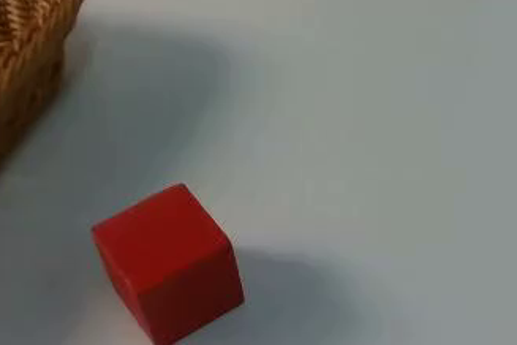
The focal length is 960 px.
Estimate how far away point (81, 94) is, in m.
0.596
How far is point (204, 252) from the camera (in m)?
0.441
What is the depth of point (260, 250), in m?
0.507
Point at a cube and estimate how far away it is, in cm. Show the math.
Pixel: (165, 265)
Opposite edges: (136, 204), (206, 324)
Size in pixels = sqrt((206 - 136)**2 + (324 - 204)**2) = 139 px
True size ~ 6.8 cm
Depth = focal length * true size / size in pixels = 960 * 6.8 / 139 = 47.0 cm
